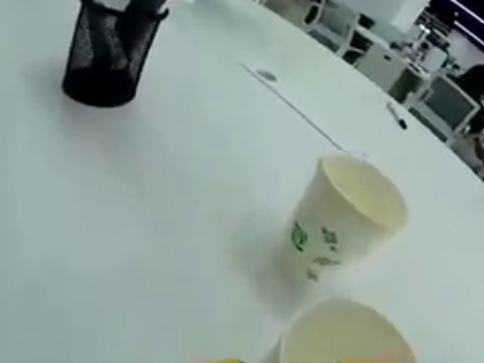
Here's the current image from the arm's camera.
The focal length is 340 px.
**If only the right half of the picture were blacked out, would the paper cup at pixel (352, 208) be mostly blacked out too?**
Yes.

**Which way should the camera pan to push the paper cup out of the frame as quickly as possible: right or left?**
Left.

